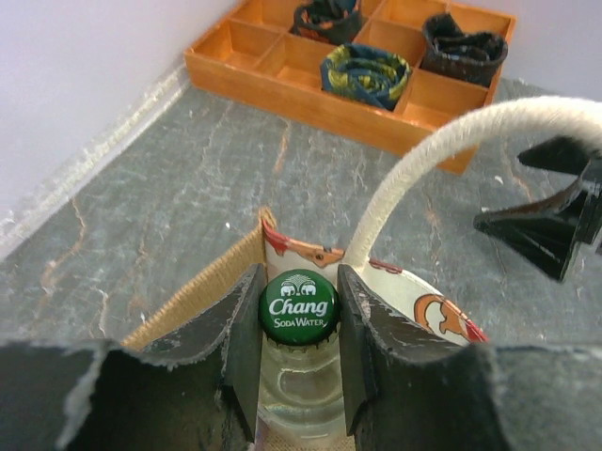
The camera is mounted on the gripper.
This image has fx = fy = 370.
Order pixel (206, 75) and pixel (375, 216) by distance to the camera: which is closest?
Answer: The closer one is pixel (375, 216).
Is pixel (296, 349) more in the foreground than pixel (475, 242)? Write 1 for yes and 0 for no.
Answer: 1
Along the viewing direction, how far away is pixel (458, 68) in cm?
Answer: It's 39.1 cm away.
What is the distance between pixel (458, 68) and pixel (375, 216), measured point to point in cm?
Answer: Close to 32.1 cm.
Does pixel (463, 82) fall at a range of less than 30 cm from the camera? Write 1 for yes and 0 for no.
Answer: 0
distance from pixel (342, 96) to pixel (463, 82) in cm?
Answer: About 13.8 cm.
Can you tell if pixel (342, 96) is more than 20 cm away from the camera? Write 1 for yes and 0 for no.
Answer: 1
